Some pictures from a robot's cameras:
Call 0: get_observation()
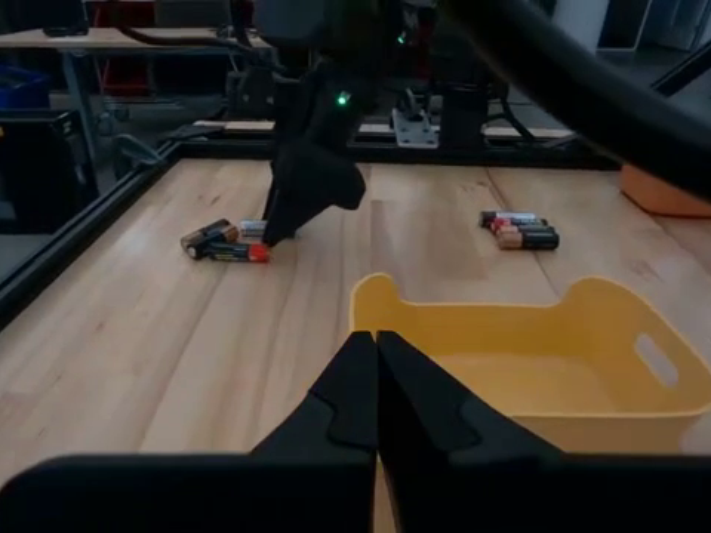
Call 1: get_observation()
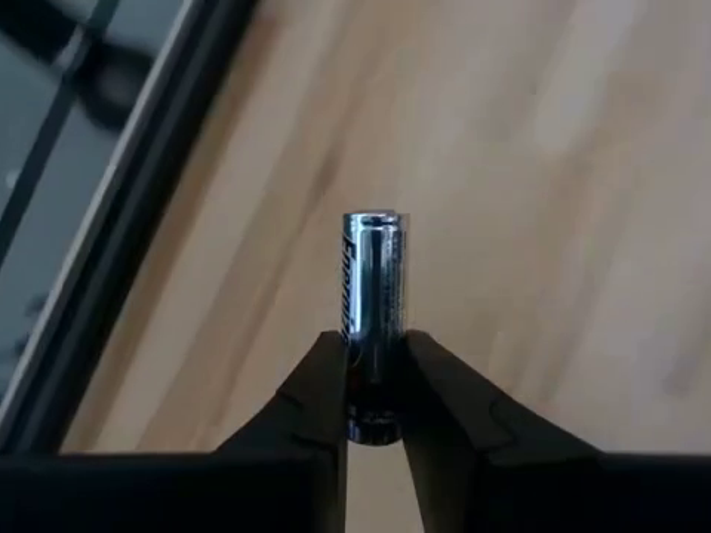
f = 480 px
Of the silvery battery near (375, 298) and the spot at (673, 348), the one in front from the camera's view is the silvery battery near (375, 298).
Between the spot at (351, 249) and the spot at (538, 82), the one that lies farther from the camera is the spot at (538, 82).
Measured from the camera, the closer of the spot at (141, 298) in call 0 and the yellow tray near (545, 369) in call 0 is the yellow tray near (545, 369) in call 0.
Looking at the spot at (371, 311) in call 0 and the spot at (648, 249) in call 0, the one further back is the spot at (648, 249) in call 0.
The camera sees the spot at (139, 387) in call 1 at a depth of 21.1 centimetres.
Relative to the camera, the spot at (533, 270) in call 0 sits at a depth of 40.0 centimetres.
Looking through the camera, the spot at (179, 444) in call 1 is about 20.3 centimetres away.
